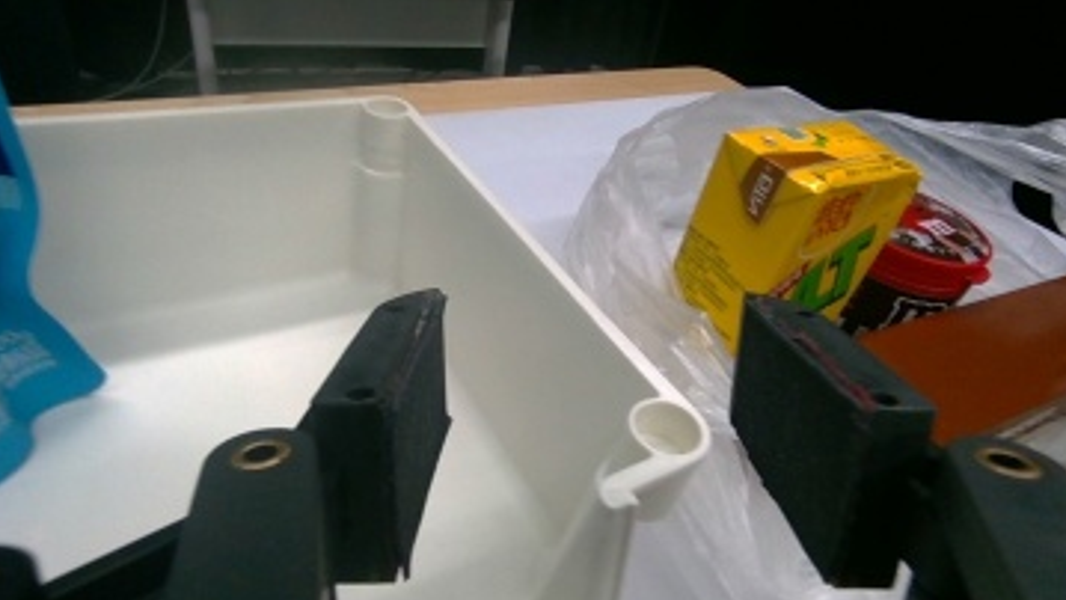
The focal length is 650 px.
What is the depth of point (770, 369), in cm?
9.1
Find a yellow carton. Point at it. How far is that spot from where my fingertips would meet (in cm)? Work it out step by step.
Where the fingertips would meet: at (584, 349), depth ≈ 11.4 cm
Yellow carton: at (809, 188), depth ≈ 19.6 cm
Forward = object depth - fingertip depth = 19.6 - 11.4 = 8.2 cm
Right of the fingertips ≈ 7.6 cm
Down from the fingertips ≈ -4.4 cm
Straight-line distance = √(forward² + right² + down²) = √(8.2² + 7.6² + (-4.4)²) = 12.0 cm
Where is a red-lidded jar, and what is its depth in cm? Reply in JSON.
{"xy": [927, 268], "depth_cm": 24.7}
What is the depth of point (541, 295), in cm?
19.0
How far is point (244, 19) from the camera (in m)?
1.472
